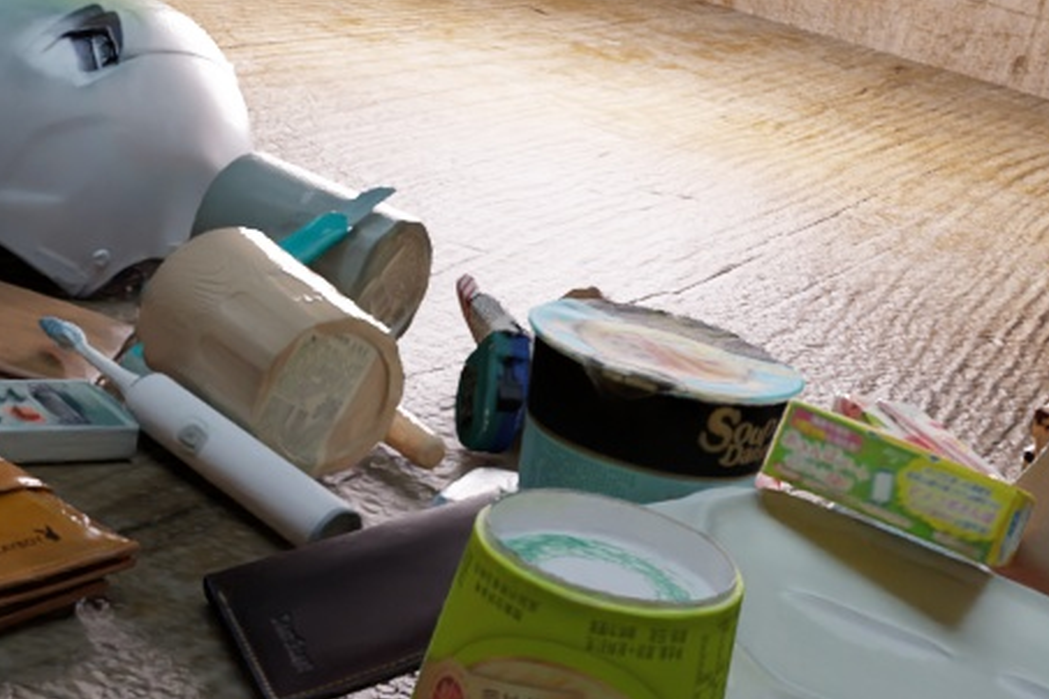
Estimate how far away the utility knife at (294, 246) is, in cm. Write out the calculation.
Edge pixels: (127, 366), (393, 187)
Real size across the view ≈ 15.8 cm
Size in pixels = √((393 - 127)² + (366 - 187)²) = 321 px
Focal length ≈ 2120 px
Distance from the camera = focal length · real size / size in pixels = 2120 · 15.8 / 321 = 104.3 cm
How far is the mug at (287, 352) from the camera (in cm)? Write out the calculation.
Edge pixels: (157, 267), (440, 458)
Real size across the view ≈ 15.6 cm
Size in pixels = √((440 - 157)² + (458 - 267)²) = 341 px
Distance from the camera = focal length · real size / size in pixels = 2120 · 15.6 / 341 = 97.0 cm
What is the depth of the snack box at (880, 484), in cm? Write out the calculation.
Edge pixels: (774, 436), (1020, 534)
Real size across the view ≈ 9.9 cm
Size in pixels = √((1020 - 774)² + (534 - 436)²) = 265 px
Distance from the camera = focal length · real size / size in pixels = 2120 · 9.9 / 265 = 79.2 cm
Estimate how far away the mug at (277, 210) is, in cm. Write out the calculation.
Edge pixels: (214, 178), (428, 286)
Real size across the view ≈ 12.6 cm
Size in pixels = √((428 - 214)² + (286 - 178)²) = 240 px
Distance from the camera = focal length · real size / size in pixels = 2120 · 12.6 / 240 = 111.3 cm
